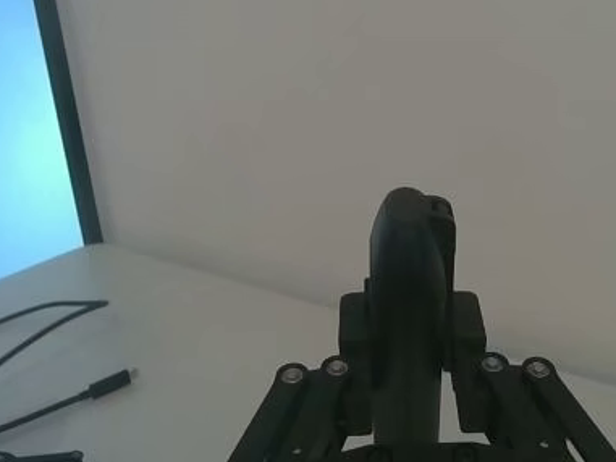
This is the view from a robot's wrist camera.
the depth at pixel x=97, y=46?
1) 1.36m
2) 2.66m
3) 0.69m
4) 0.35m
3)

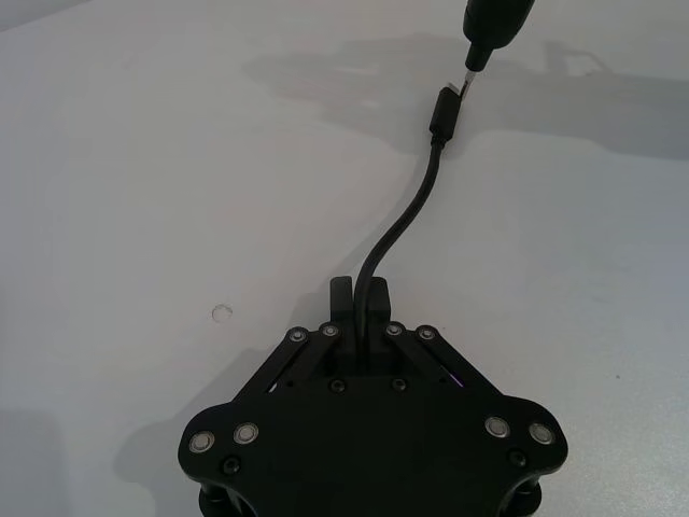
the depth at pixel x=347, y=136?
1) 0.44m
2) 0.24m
2)

